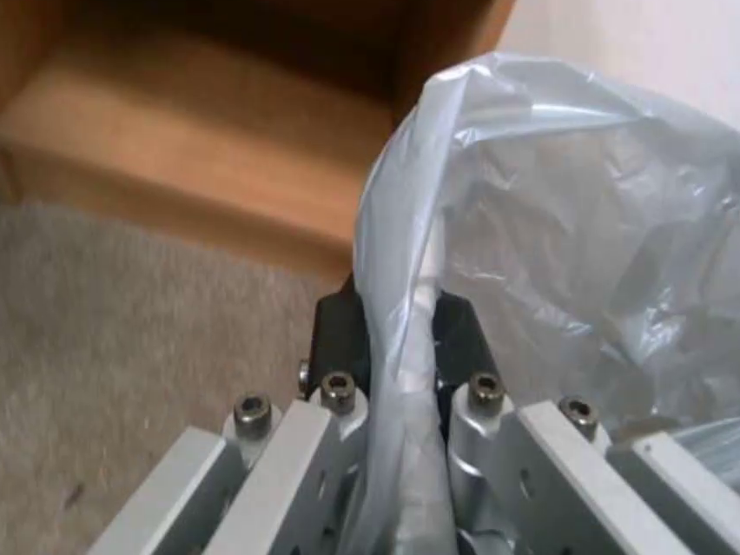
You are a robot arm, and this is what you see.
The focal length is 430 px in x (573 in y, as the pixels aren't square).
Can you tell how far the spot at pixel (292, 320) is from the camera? 43.2 centimeters
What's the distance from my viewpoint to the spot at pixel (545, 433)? 8.1 centimeters
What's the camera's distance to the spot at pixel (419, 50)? 44.5 centimeters
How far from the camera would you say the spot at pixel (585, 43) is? 61.8 centimeters
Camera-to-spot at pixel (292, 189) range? 42.6 centimeters
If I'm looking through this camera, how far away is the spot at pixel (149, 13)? 48.8 centimeters
